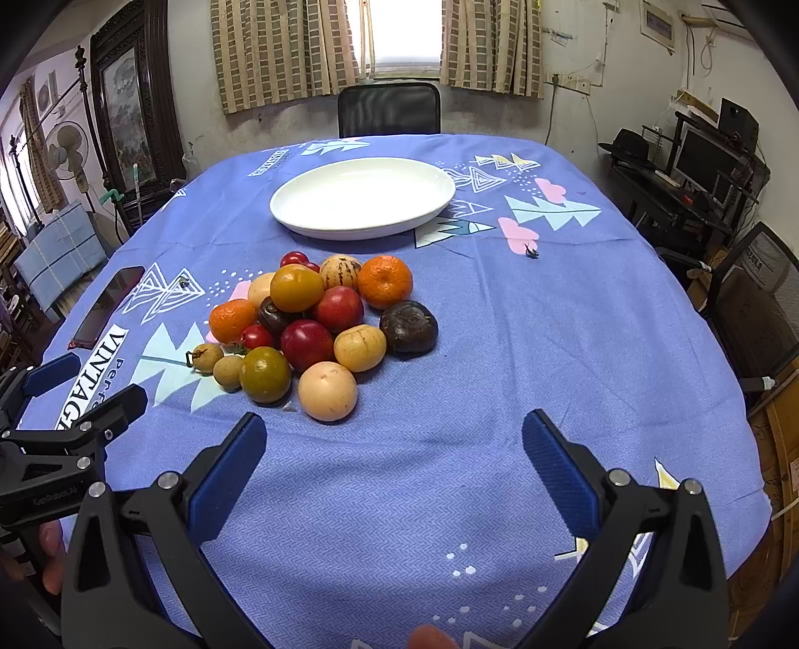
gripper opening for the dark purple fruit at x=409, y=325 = 2 inches
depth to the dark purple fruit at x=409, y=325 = 9 inches
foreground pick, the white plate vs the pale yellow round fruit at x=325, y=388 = the pale yellow round fruit
